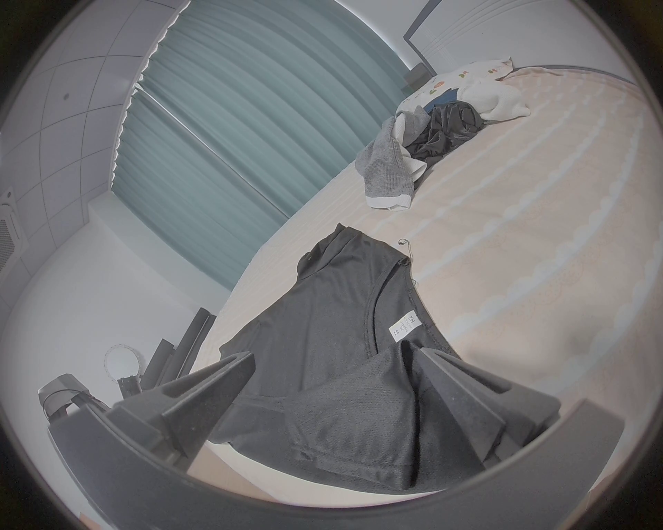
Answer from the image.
Say whether the spot at (x=413, y=173) is located less than 0.2 metres from the camera that shot this.
nope
The spot at (x=254, y=259) and the spot at (x=399, y=328): distance? No need to be exact. Tell me briefly.
The distance is about 1.41 metres.
Okay, the spot at (x=341, y=209) versus the spot at (x=254, y=259): which one's closer to the camera? Tell me briefly.
The spot at (x=341, y=209) is closer to the camera.
Is the spot at (x=312, y=113) more in the foreground than the spot at (x=220, y=185)?
yep
Guess how far the spot at (x=355, y=346) is from the lens. No need to be exact. Tell me briefly.
The spot at (x=355, y=346) sits about 0.19 metres away.
How far does the spot at (x=341, y=209) sit from the spot at (x=413, y=173)? No need to be exact. Tell me briefly.
roughly 0.27 metres
What distance separates the spot at (x=399, y=328) from the camera? No need to be exact. Tell me briefly.
About 0.17 metres from the camera.
